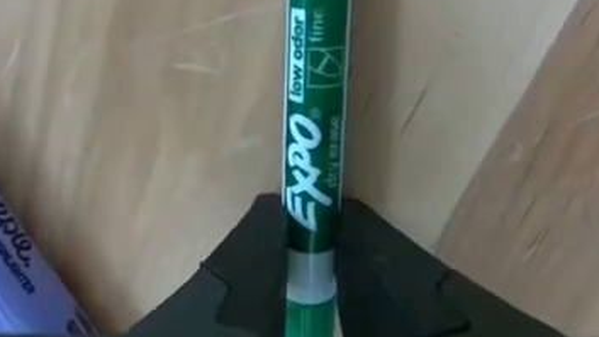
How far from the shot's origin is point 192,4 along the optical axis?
0.284 ft

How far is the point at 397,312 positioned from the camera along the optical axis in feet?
0.24

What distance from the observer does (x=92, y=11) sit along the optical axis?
8.7cm

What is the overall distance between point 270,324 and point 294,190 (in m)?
0.03

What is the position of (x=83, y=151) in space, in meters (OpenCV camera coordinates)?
(-0.040, -0.003, 0.099)

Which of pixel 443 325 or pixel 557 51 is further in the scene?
pixel 557 51

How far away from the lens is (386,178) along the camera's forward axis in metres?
0.10

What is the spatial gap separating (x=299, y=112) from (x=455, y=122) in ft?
0.09

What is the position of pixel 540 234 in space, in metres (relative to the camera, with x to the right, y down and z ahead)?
(0.044, 0.012, 0.103)

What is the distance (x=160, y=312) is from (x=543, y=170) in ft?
0.23

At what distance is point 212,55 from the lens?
0.295 ft

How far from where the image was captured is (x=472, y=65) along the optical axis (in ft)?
0.29

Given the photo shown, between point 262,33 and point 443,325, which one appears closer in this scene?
point 443,325

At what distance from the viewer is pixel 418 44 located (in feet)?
0.29

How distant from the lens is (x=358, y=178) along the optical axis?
3.92 inches

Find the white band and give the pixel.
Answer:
(309,266)

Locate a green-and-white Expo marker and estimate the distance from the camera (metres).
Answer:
(314, 77), 0.081 metres

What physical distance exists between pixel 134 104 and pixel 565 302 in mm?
89

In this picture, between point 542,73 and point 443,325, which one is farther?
point 542,73
